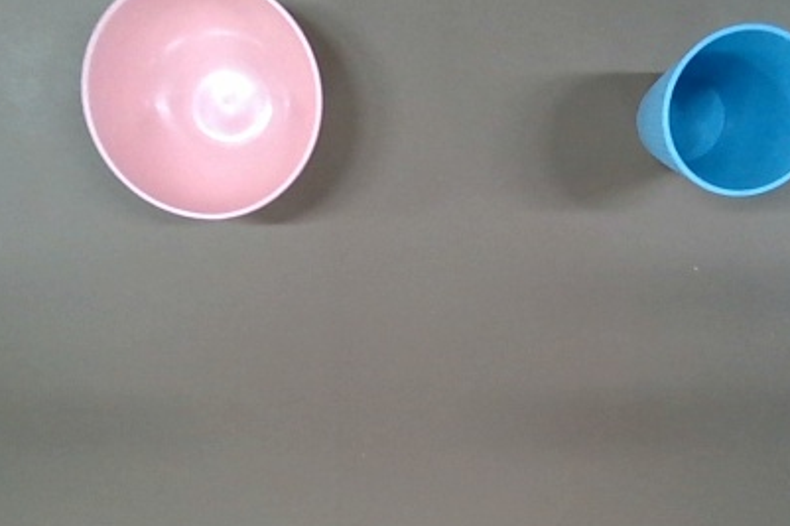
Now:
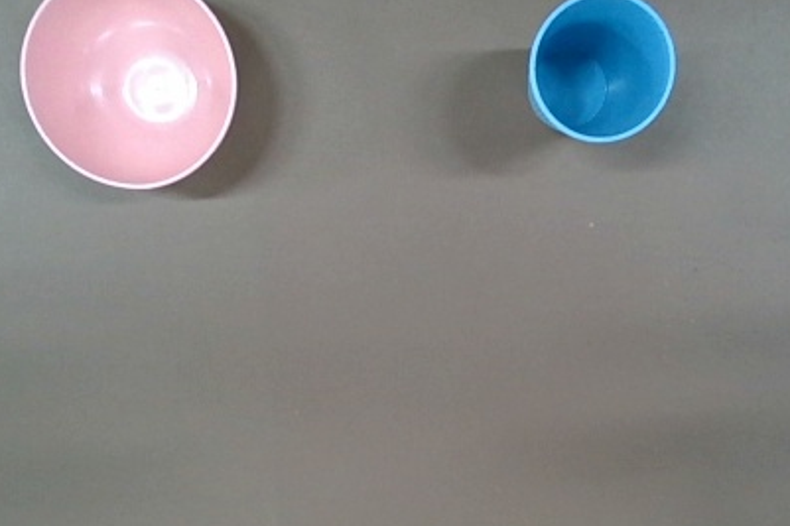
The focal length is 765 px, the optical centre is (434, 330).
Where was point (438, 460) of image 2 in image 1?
[513, 510]
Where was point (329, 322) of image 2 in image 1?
[404, 361]
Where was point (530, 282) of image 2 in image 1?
[625, 328]
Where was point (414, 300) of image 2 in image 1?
[498, 342]
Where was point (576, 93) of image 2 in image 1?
[689, 123]
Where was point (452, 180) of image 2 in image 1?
[547, 214]
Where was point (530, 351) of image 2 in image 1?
[620, 401]
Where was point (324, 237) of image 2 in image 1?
[403, 270]
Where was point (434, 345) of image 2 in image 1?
[516, 391]
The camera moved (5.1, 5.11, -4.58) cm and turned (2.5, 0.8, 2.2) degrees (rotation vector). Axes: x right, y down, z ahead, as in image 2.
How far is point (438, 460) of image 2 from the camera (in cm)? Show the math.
In image 1: (513, 510)
Lens distortion: small
Without the rotation = (513, 510) rotated by (-2.5, -0.8, -2.2) degrees = (511, 542)
Shift in y = 542 - 460 = 82 px
Pixels from centre = 542 - 330 = 212 px
Depth = (focal length * move down - pixels from centre * move ahead) / shift = (765 * 5.11 - 212 * (-4.58)) / 82 = (3909.15 - (-970.96)) / 82 = 4880.11 / 82 = 59.5 cm
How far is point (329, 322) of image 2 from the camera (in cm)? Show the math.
In image 1: (404, 361)
Lens distortion: small
Without the rotation = (404, 361) rotated by (-2.5, -0.8, -2.2) degrees = (395, 396)
Shift in y = 396 - 322 = 74 px
Pixels from centre = 396 - 330 = 66 px
Depth = (focal length * move down - pixels from centre * move ahead) / shift = (765 * 5.11 - 66 * (-4.58)) / 74 = (3909.15 - (-302.28)) / 74 = 4211.43 / 74 = 56.9 cm
